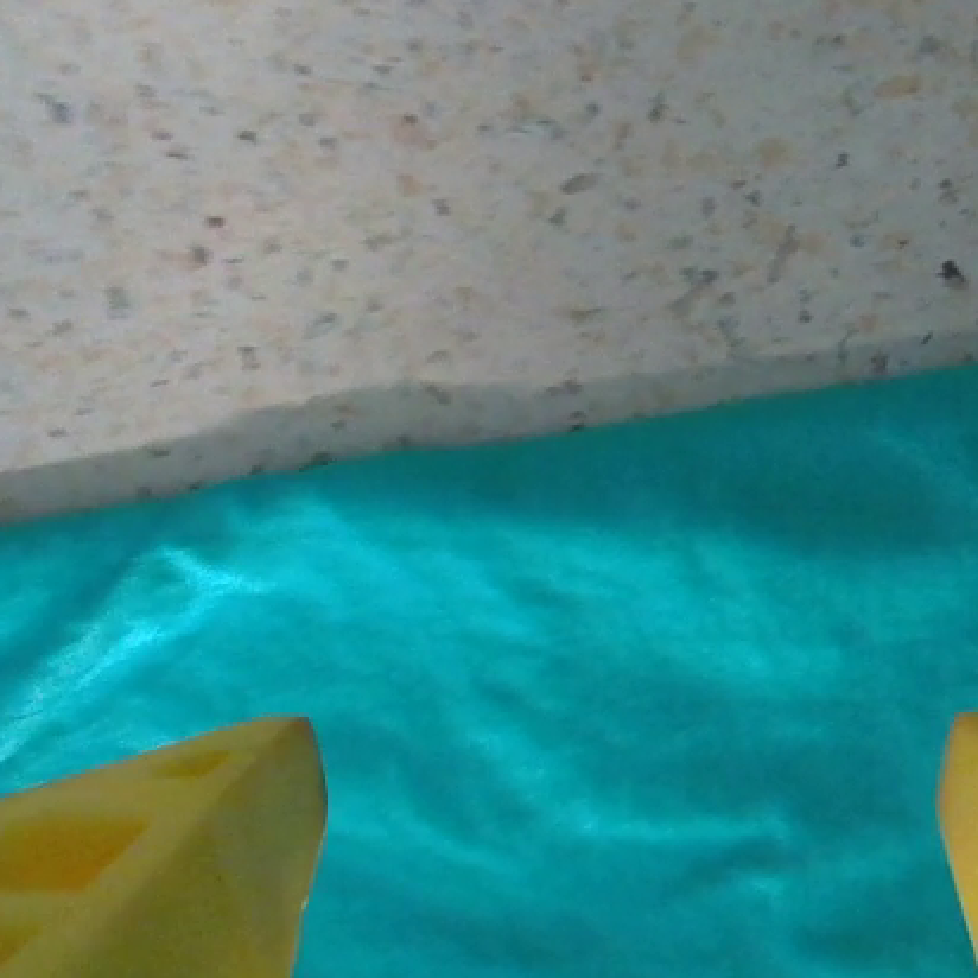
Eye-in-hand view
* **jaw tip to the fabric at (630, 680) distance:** 3.1 cm
